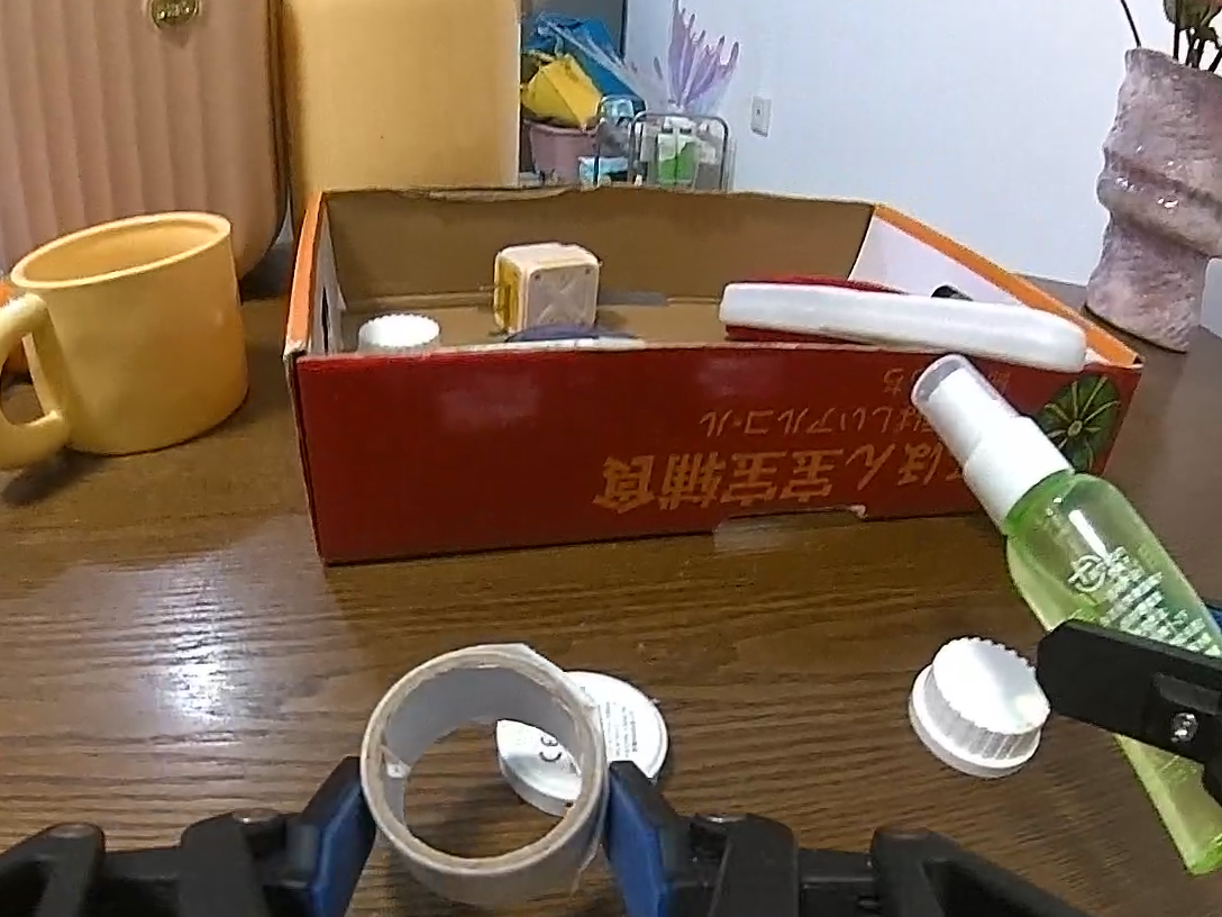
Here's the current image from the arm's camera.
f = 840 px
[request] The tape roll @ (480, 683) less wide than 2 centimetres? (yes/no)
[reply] No
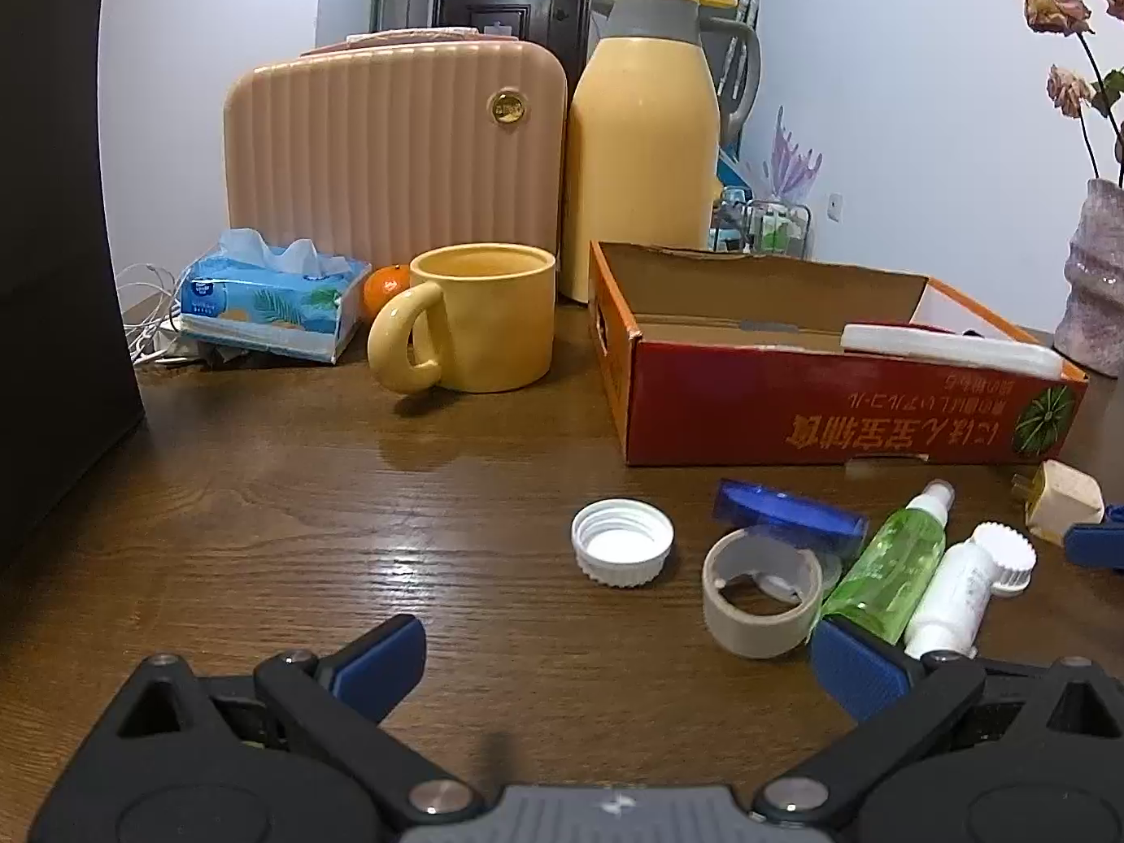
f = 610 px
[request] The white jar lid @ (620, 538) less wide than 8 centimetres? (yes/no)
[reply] Yes
